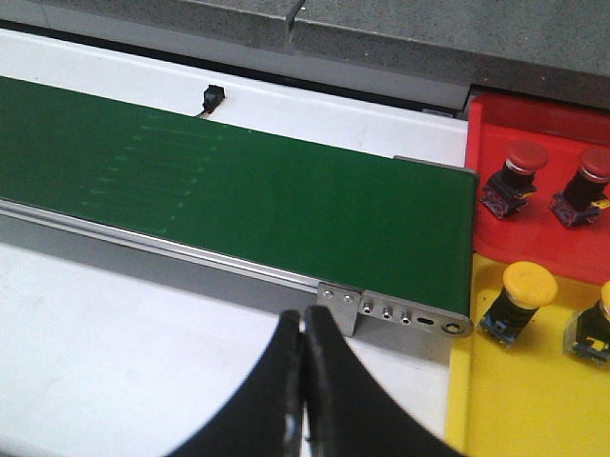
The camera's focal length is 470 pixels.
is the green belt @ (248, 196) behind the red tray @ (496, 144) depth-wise no
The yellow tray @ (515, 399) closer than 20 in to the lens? yes
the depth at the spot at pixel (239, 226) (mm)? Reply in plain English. Relative to the camera, the spot at pixel (239, 226) sits at a depth of 380 mm.
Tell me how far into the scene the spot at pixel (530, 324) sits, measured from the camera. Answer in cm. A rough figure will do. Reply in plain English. The z-distance from the camera to the spot at pixel (530, 324) is 40 cm.
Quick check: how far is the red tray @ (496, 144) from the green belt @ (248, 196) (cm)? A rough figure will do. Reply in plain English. As the crow flies, the red tray @ (496, 144) to the green belt @ (248, 196) is 32 cm.
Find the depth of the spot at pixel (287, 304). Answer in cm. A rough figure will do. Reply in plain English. Measured from the camera, the spot at pixel (287, 304) is 42 cm away.
